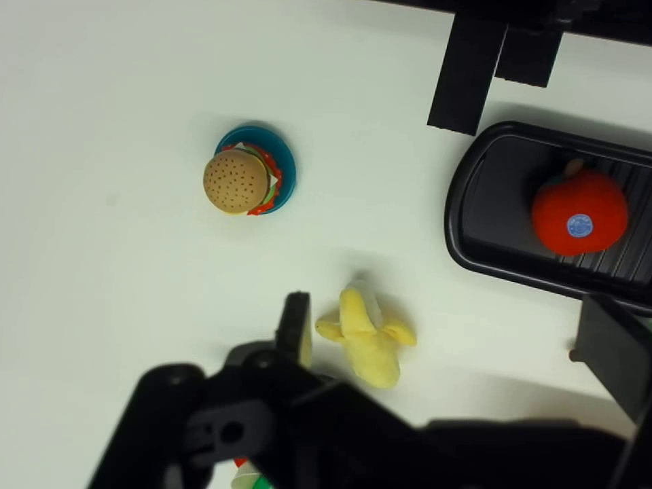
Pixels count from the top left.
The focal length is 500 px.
What's the depth of the plate seen at (287, 170) in this frame?
(a) 56 cm
(b) 79 cm
=> (a) 56 cm
Distance of the peeled banana seen at (371, 346) from the lens?
(a) 12 cm
(b) 6 cm
(c) 26 cm
(d) 53 cm
=> (d) 53 cm
camera to point (171, 225) distance pls
(a) 39 cm
(b) 63 cm
=> (b) 63 cm
Say the depth of point (66, 27).
(a) 59 cm
(b) 39 cm
=> (a) 59 cm
distance the peeled banana seen at (371, 346) and the plate seen at (287, 170)
(a) 45 cm
(b) 21 cm
=> (b) 21 cm
Which is the more faraway one, point (121, 467) or point (526, 128)?
(a) point (121, 467)
(b) point (526, 128)
=> (b) point (526, 128)
How far from the camera would you say point (53, 94) is?
(a) 134 cm
(b) 288 cm
(c) 620 cm
(d) 62 cm
=> (d) 62 cm
